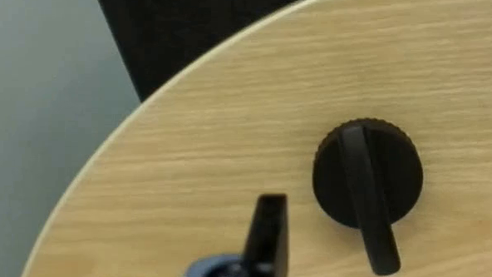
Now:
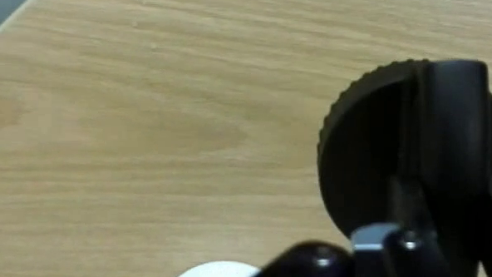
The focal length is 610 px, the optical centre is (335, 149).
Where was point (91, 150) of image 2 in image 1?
out of view
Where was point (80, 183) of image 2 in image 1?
out of view
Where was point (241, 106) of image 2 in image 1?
hidden
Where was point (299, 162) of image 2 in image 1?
[331, 258]
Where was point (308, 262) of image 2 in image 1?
on the gripper
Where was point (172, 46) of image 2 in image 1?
[204, 187]
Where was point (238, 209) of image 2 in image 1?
out of view
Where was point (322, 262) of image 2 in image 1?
on the gripper
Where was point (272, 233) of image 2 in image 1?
out of view
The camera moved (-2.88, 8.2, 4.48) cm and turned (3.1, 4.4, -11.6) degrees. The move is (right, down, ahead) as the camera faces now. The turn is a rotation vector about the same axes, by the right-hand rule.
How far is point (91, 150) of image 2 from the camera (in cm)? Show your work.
Same point in image 1: out of view, so can't triangulate
Estimated depth ≈ 35.5 cm
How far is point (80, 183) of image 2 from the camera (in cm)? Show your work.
Same point in image 1: out of view, so can't triangulate
Estimated depth ≈ 36.0 cm
